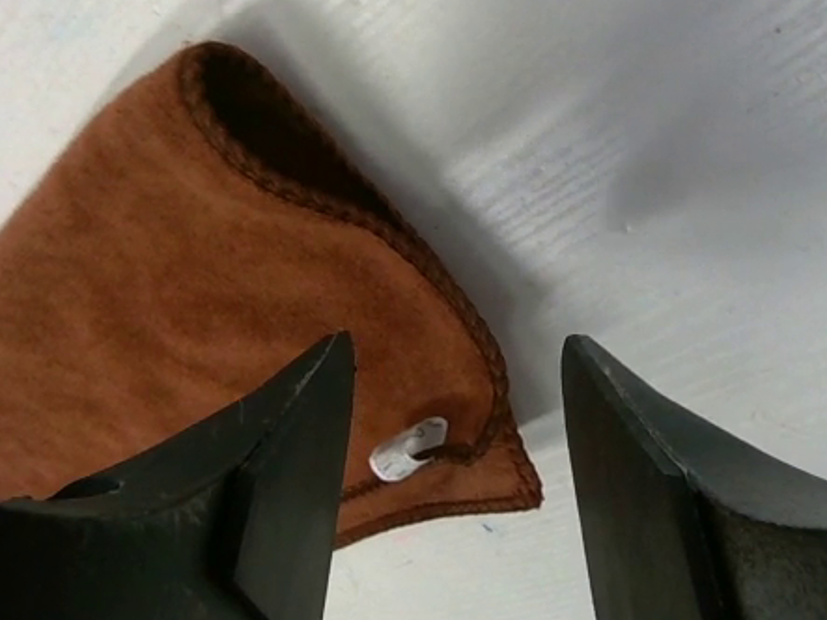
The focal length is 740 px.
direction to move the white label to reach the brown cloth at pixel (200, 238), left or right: left
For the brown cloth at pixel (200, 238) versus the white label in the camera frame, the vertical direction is up.
